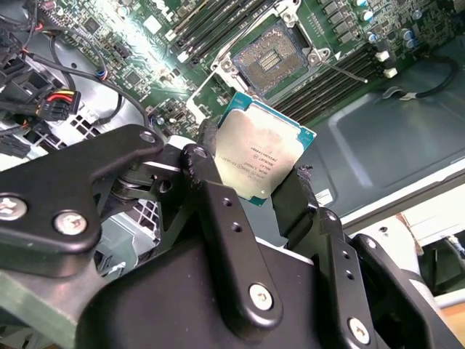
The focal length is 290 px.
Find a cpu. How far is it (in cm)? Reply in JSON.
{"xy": [261, 161], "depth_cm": 14.5}
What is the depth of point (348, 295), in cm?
7.7
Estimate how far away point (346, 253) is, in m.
0.096
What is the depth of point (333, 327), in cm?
6.7
